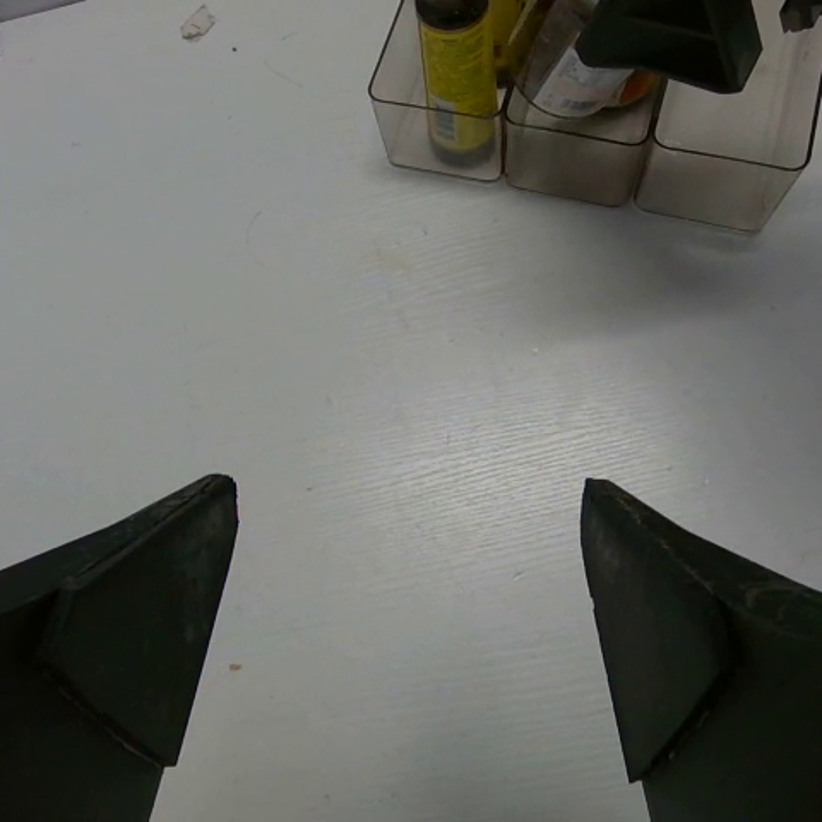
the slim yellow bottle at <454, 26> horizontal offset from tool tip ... 0.016 m to the right.
